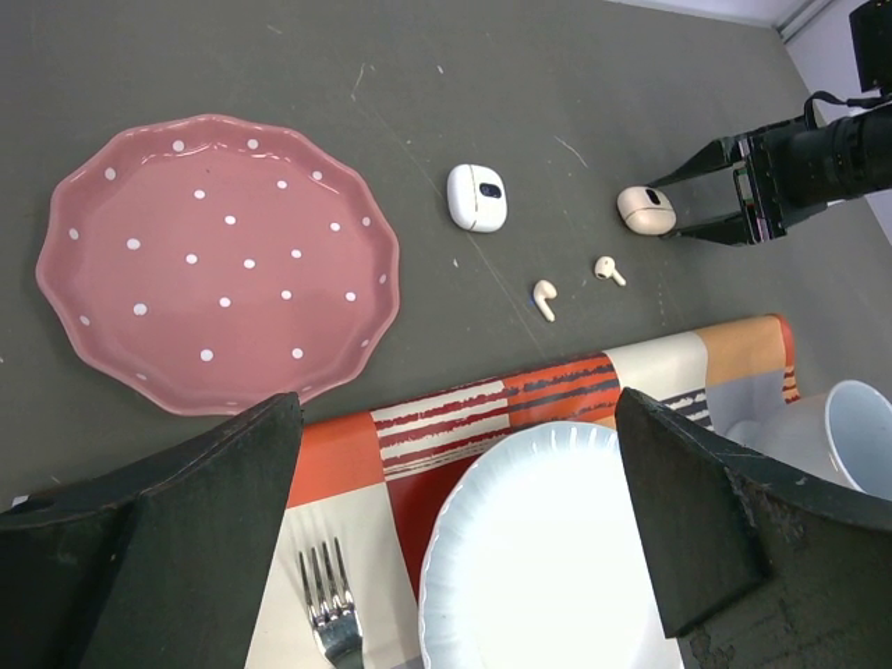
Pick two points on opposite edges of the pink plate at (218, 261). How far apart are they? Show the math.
Physical span ~ 19.5 cm
Edges: (45, 293), (393, 235)
Span in pixels = sqrt((393 - 45)**2 + (293 - 235)**2) = 353 px
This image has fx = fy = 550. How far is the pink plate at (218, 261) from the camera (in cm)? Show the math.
Depth = focal length * physical span / span in pixels = 550 * 19.5 / 353 = 30.4 cm
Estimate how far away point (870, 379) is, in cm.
54.7
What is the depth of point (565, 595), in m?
0.332
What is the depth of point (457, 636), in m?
0.280
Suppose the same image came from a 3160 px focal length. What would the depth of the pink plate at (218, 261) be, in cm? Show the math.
Depth = focal length * physical span / span in pixels = 3160 * 19.5 / 353 = 174.6 cm
